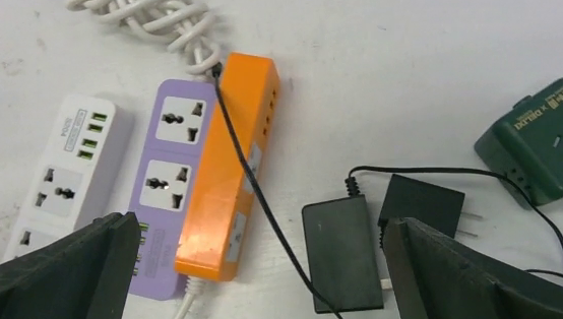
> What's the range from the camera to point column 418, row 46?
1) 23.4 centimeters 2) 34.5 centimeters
2)
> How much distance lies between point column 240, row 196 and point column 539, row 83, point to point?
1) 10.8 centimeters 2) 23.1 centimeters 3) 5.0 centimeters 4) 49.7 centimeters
2)
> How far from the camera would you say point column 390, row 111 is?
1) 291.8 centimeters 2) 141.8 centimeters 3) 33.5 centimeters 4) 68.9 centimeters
3)
